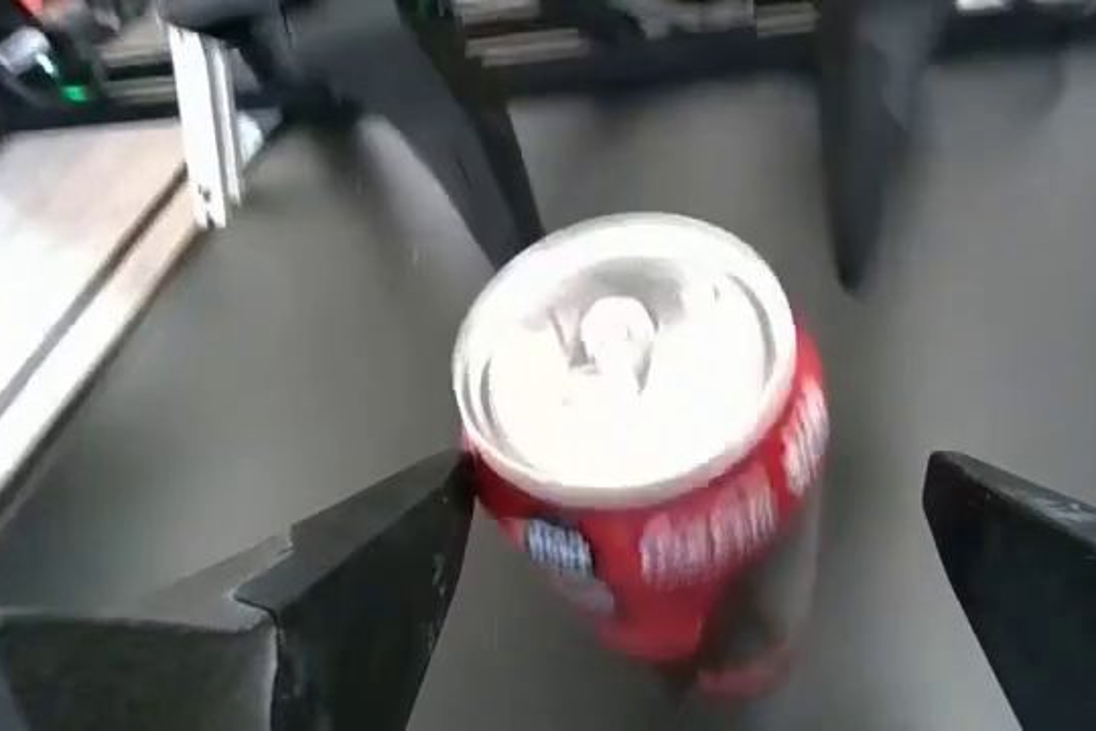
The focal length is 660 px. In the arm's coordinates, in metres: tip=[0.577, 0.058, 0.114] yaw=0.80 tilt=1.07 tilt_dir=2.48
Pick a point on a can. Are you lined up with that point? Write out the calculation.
Can: pixel (638, 362)
Where the gripper would land, going straight down: (699, 483)
Offset right in the picture ≈ -0.006 m
Offset up in the picture ≈ 0.008 m
Picture right, in the arm's axes = (cos(yaw), sin(yaw)) = (cos(0.80), sin(0.80)) = (0.697, 0.717)
Picture up, in the arm's axes = (-sin(yaw), cos(yaw)) = (-0.717, 0.697)
Move = offset right × picture right + offset up × picture up = -0.006 × (0.697, 0.717) + 0.008 × (-0.717, 0.697) = (-0.010, 0.001) m
Goal = tip + move = (0.577, 0.058) + (-0.010, 0.001) = (0.567, 0.059) m
Length of the move = √((-0.010)² + 0.001²) = 0.010 m
Lined up (within 0.02 m)? 0.010 < 0.02, so yes
